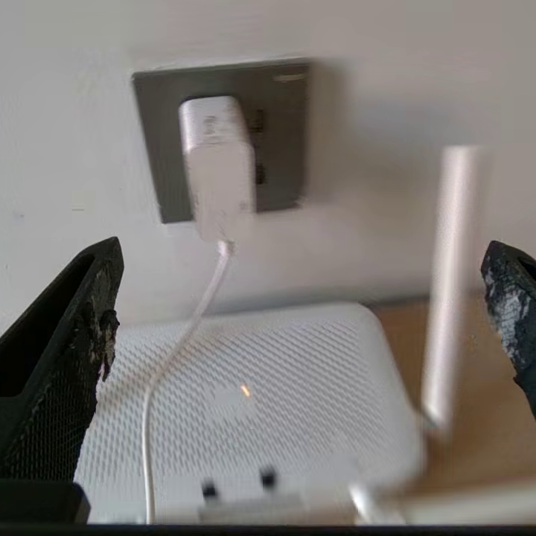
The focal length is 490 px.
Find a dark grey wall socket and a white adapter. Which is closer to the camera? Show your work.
Dark grey wall socket: at (267, 84), depth ≈ 23.9 cm
White adapter: at (218, 147), depth ≈ 19.4 cm
Depths: 19.4 < 23.9
Closer: white adapter
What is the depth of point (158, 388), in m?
0.295
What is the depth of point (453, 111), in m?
0.274
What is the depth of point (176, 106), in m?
0.239
